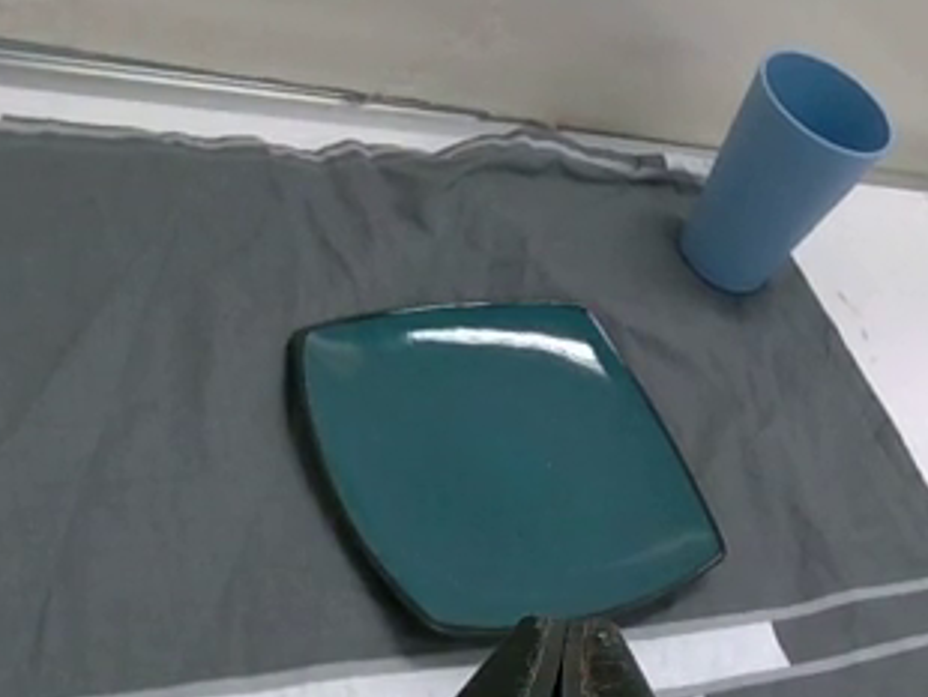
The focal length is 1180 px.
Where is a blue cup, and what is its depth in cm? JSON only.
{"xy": [809, 136], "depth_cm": 62.7}
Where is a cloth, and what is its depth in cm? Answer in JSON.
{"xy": [151, 641], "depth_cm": 44.4}
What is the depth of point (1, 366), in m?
0.482
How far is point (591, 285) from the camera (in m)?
0.656
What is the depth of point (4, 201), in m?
0.531
